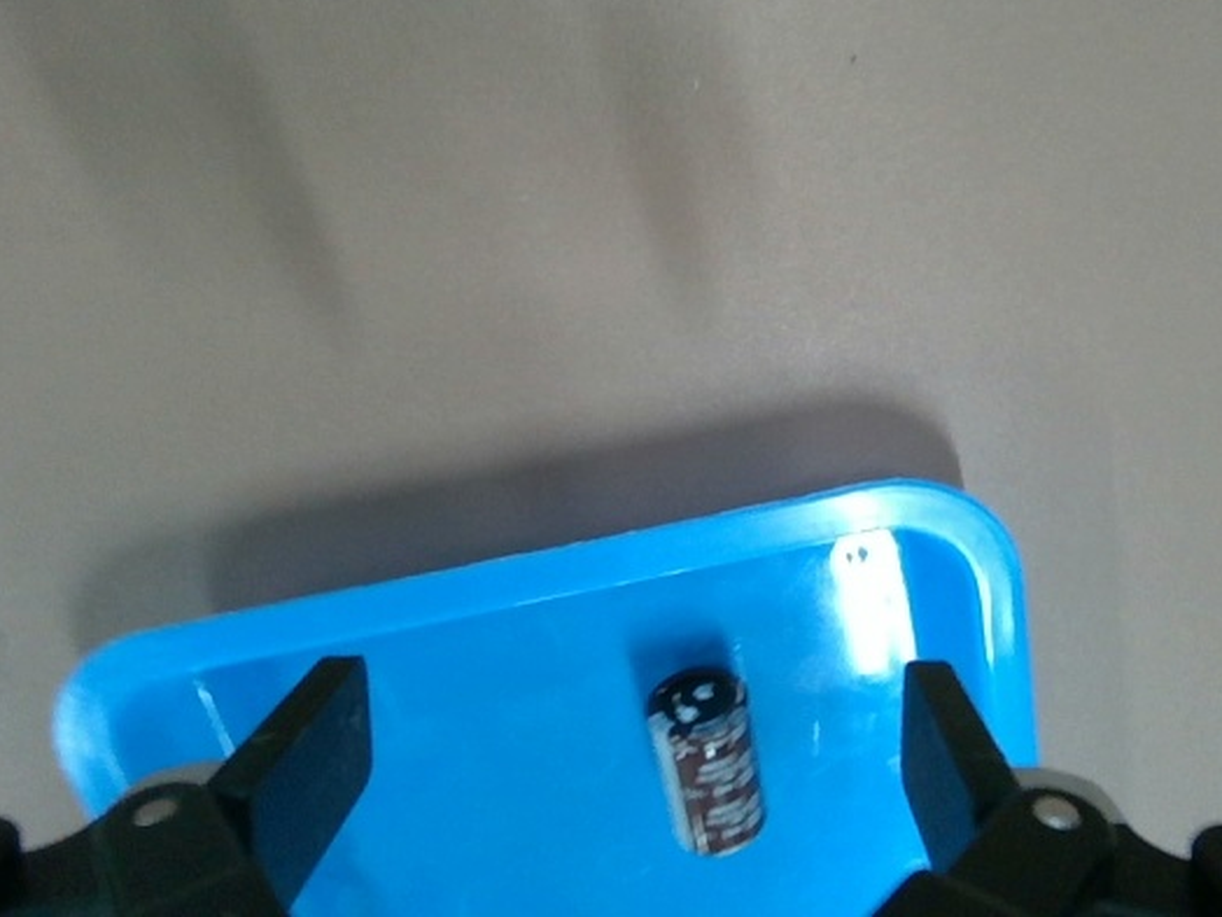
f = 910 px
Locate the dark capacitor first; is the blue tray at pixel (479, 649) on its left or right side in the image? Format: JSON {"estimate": "left"}
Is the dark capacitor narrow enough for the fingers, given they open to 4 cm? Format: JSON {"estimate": true}
